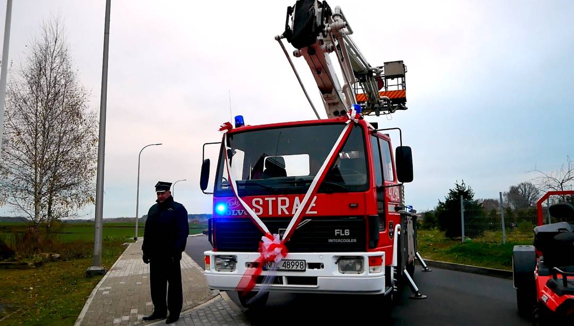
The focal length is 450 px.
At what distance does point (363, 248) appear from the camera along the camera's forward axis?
5.19m

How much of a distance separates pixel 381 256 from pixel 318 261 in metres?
0.72

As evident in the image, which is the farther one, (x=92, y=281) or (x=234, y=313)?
(x=92, y=281)

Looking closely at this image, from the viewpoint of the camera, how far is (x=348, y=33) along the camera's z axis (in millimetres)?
8312

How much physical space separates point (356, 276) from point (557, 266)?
1998mm

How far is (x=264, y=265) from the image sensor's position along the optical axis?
5457 millimetres

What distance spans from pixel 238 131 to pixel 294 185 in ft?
4.40

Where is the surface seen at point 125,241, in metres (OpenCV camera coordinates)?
(-10.75, 5.24, 30.11)

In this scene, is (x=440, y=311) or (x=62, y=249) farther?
(x=62, y=249)

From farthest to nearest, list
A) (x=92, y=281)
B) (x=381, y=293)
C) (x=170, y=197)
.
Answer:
(x=92, y=281) > (x=170, y=197) > (x=381, y=293)

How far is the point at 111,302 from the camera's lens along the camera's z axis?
7.25m

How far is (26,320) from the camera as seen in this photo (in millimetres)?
7027

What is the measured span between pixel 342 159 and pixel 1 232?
58.0ft

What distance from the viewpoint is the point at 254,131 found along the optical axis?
6.26 m

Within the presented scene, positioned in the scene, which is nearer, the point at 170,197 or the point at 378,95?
the point at 170,197

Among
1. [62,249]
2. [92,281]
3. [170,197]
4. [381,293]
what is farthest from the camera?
[62,249]

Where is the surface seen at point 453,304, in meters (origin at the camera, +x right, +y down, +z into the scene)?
(2.62, 2.22, 7.12)

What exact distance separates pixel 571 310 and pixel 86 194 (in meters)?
19.8

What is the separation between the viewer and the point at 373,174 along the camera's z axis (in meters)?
5.48

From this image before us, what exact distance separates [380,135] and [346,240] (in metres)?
1.87

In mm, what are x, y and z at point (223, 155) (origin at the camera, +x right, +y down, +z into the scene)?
(-882, -107, 6297)

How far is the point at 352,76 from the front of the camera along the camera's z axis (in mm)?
8297

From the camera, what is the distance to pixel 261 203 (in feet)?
18.4
